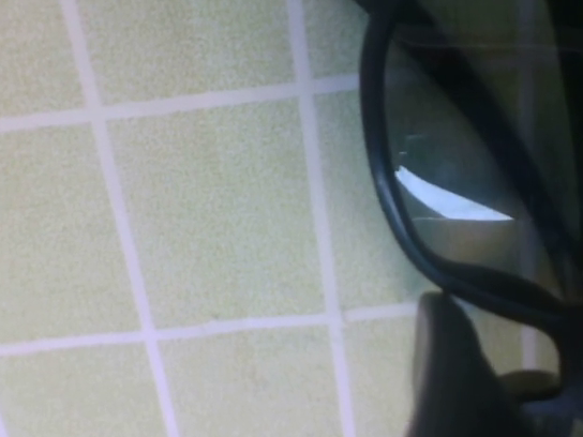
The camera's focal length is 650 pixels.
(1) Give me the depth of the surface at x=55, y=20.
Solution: 0.126 meters
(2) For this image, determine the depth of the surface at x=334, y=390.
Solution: 0.148 meters
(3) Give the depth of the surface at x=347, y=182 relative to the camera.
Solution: 0.133 meters
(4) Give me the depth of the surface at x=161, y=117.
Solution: 0.130 meters
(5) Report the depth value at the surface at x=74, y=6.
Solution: 0.125 meters
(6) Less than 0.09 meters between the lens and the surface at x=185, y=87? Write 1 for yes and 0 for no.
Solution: 0
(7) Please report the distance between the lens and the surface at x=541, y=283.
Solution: 0.135 meters
